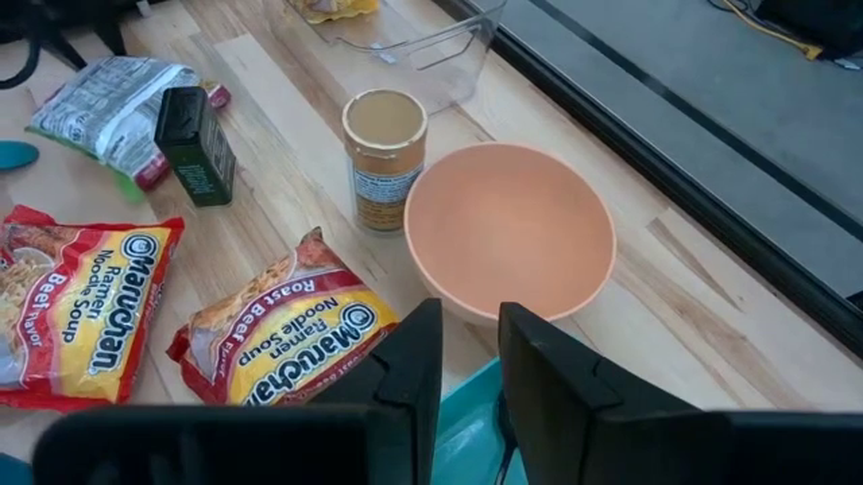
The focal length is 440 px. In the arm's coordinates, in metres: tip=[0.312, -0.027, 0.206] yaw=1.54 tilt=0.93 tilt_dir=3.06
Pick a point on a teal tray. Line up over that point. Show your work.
Teal tray: pixel (468, 446)
Where the gripper would land: (425, 448)
Error right in the picture ~ 0.028 m
Error up in the picture ~ 0.000 m
Picture right, in the arm's axes = (cos(yaw), sin(yaw)) = (cos(1.54), sin(1.54)) = (0.031, 1.000)
Picture up, in the arm's axes = (-sin(yaw), cos(yaw)) = (-1.000, 0.031)
Move = error right * picture right + error up * picture up = 0.028 * (0.031, 1.000) + 0.000 * (-1.000, 0.031) = (0.001, 0.028) m
New position = tip + move = (0.312, -0.027) + (0.001, 0.028) = (0.313, 0.001) m
Length of the move = sqrt(0.001**2 + 0.028**2) = 0.028 m
Lined up before the move (within 0.02 m)? 0.028 >= 0.02, so no
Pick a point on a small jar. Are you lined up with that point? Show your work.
Small jar: pixel (384, 119)
Where the gripper would land: (425, 448)
Error right in the picture ~ -0.037 m
Error up in the picture ~ 0.195 m
Picture right, in the arm's axes = (cos(yaw), sin(yaw)) = (cos(1.54), sin(1.54)) = (0.031, 1.000)
Picture up, in the arm's axes = (-sin(yaw), cos(yaw)) = (-1.000, 0.031)
Move = error right * picture right + error up * picture up = -0.037 * (0.031, 1.000) + 0.195 * (-1.000, 0.031) = (-0.196, -0.031) m
New position = tip + move = (0.312, -0.027) + (-0.196, -0.031) = (0.116, -0.058) m
Length of the move = sqrt((-0.196)**2 + (-0.031)**2) = 0.198 m
Lined up (within 0.02 m)? 0.198 >= 0.02, so no
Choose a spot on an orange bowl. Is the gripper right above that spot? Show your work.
Orange bowl: pixel (510, 229)
Where the gripper would land: (425, 448)
Error right in the picture ~ 0.069 m
Error up in the picture ~ 0.167 m
Picture right, in the arm's axes = (cos(yaw), sin(yaw)) = (cos(1.54), sin(1.54)) = (0.031, 1.000)
Picture up, in the arm's axes = (-sin(yaw), cos(yaw)) = (-1.000, 0.031)
Move = error right * picture right + error up * picture up = 0.069 * (0.031, 1.000) + 0.167 * (-1.000, 0.031) = (-0.165, 0.074) m
New position = tip + move = (0.312, -0.027) + (-0.165, 0.074) = (0.147, 0.047) m
Length of the move = sqrt((-0.165)**2 + 0.074**2) = 0.181 m
Lined up (within 0.02 m)? 0.181 >= 0.02, so no
